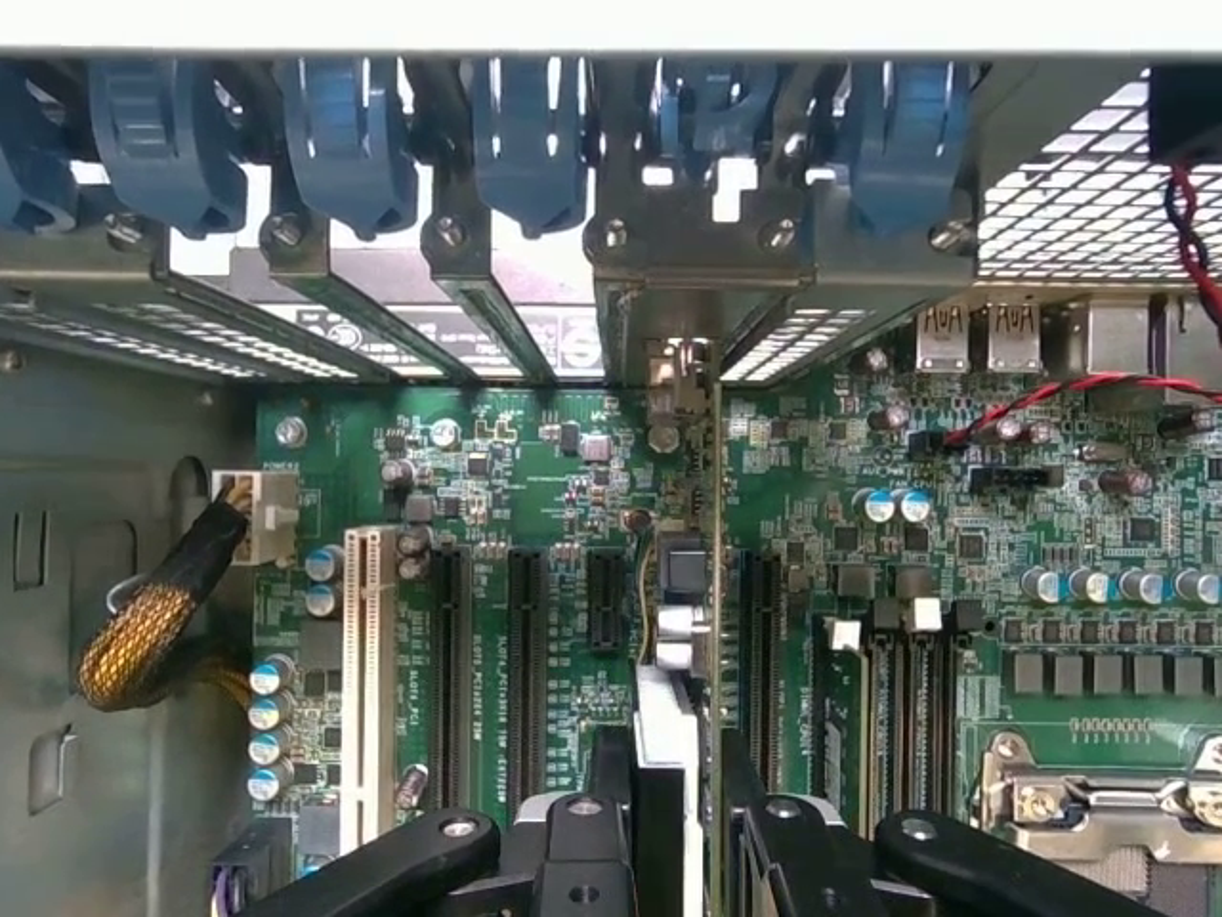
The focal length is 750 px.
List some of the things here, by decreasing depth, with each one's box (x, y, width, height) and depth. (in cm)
green motherboard: [256, 367, 966, 477], 20.1 cm
black PCIe slot: [506, 548, 44, 272], 19.9 cm
black PCIe slot: [430, 546, 44, 262], 19.9 cm
black PCIe slot: [739, 552, 48, 239], 19.7 cm
silver capacitor: [304, 544, 40, 39], 19.6 cm
silver capacitor: [248, 653, 48, 44], 19.4 cm
silver capacitor: [1117, 567, 46, 39], 19.4 cm
black RAM slot: [586, 548, 40, 107], 19.4 cm
silver capacitor: [248, 692, 46, 40], 19.4 cm
silver capacitor: [1174, 569, 48, 37], 19.3 cm
silver capacitor: [1067, 567, 42, 39], 19.3 cm
silver capacitor: [1020, 567, 40, 39], 19.3 cm
silver capacitor: [246, 760, 48, 42], 19.2 cm
white PCI slot: [340, 525, 57, 329], 18.9 cm
white power connector: [212, 470, 88, 97], 18.8 cm
blue plastic clip: [472, 59, 116, 180], 8.1 cm
blue plastic clip: [88, 59, 160, 180], 8.0 cm
blue plastic clip: [277, 57, 141, 184], 7.8 cm
blue plastic clip: [836, 63, 134, 174], 7.7 cm

